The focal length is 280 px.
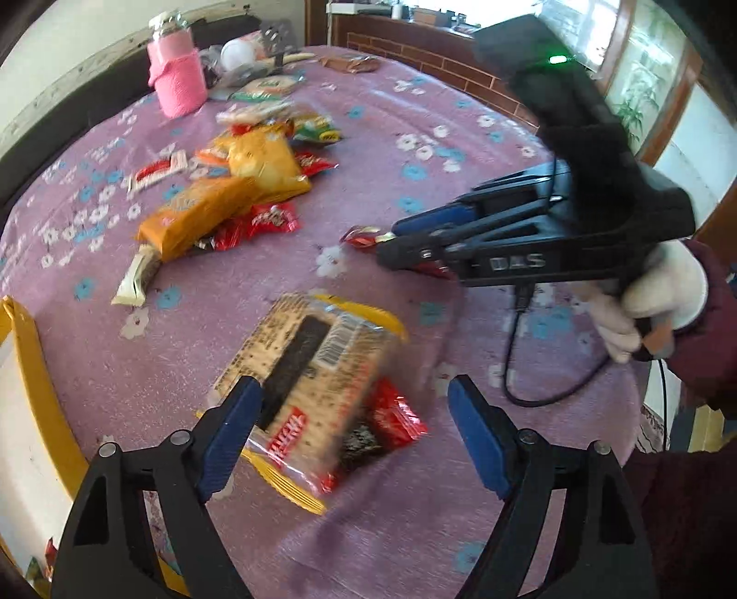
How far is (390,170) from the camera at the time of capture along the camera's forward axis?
0.237 meters

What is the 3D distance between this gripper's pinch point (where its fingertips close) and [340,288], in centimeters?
6.2

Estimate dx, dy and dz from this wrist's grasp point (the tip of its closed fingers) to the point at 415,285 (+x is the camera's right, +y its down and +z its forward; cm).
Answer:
(3.9, -4.5, 4.8)

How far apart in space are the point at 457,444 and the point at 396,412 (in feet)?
0.135

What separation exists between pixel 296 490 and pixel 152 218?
199 mm

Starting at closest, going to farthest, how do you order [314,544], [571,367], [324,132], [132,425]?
[314,544], [132,425], [571,367], [324,132]

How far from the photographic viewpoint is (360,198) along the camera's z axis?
215 mm

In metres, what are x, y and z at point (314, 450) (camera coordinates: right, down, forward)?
(-0.016, 0.060, 0.103)

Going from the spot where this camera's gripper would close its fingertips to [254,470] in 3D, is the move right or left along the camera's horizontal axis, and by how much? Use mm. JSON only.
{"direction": "left", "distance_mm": 50}

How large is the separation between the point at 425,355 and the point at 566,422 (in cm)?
11.2

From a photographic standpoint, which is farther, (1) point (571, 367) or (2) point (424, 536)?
(1) point (571, 367)

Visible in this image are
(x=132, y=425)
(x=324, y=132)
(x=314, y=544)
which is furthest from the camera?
(x=324, y=132)

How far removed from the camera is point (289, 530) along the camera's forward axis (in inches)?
4.06

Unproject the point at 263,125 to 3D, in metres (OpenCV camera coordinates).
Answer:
(-0.076, -0.147, 0.195)

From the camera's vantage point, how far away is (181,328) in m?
0.154

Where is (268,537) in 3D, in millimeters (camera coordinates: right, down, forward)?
(-43, 117, 100)

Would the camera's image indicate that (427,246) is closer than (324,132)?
Yes

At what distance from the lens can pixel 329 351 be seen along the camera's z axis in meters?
0.124

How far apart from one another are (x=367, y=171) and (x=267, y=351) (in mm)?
184

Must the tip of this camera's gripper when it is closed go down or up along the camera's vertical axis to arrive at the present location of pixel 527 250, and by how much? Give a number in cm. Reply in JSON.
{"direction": "up", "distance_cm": 5.2}

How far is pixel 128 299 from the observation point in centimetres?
14.5

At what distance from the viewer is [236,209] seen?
0.573ft

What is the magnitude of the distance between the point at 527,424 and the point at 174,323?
0.227m

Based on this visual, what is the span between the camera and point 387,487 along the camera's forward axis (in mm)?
118

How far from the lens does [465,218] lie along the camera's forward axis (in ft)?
0.527

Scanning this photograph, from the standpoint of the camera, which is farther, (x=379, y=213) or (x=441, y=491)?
(x=379, y=213)

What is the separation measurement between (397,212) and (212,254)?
0.464 feet
